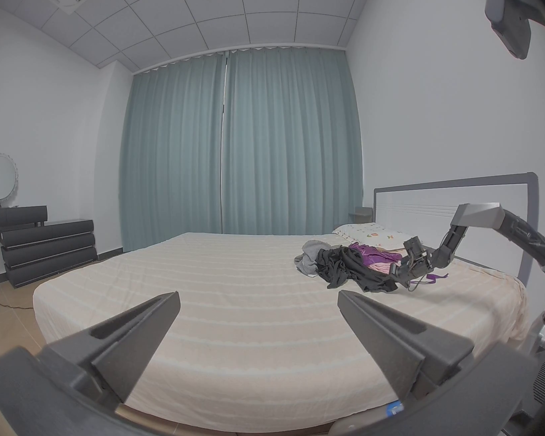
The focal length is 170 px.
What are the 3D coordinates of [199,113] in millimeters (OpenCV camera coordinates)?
(-909, -1323, 1841)

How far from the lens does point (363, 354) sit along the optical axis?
0.30m

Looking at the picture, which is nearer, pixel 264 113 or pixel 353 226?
pixel 353 226

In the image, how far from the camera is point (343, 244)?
128.0 centimetres

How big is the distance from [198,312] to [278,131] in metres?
1.94

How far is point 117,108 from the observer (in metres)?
1.66

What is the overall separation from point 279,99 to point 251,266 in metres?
1.95

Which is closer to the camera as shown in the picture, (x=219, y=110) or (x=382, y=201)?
(x=382, y=201)

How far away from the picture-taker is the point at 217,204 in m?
1.95

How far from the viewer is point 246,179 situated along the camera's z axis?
1924 millimetres

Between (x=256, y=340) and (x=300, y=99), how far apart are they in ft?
7.56

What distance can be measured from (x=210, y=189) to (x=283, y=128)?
1.10m

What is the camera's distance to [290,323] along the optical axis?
432 mm

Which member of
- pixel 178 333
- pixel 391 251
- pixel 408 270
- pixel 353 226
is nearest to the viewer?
pixel 178 333

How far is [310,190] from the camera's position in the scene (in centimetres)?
193.7

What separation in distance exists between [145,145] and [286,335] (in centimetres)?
266.7

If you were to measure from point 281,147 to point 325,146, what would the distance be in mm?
517

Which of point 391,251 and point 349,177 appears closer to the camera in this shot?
point 391,251

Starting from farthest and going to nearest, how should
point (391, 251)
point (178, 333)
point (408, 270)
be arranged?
point (391, 251), point (408, 270), point (178, 333)

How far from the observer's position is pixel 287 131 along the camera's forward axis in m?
1.87

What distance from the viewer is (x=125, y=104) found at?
1.76m

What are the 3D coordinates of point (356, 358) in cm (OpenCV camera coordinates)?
(18.6, 30.2, 29.1)

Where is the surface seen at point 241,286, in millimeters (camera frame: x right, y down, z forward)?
(-118, 266, 638)
